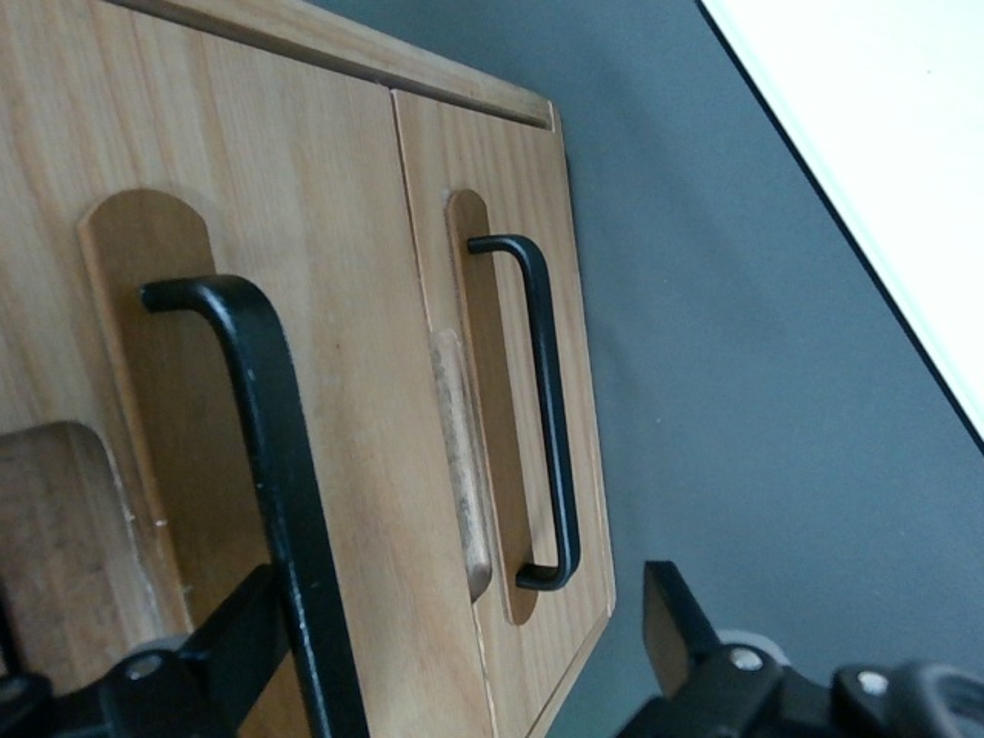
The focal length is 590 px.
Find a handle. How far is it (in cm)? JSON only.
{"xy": [243, 322], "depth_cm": 12.8}
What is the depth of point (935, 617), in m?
0.328
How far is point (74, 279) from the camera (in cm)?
12.8
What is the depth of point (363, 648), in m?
0.201
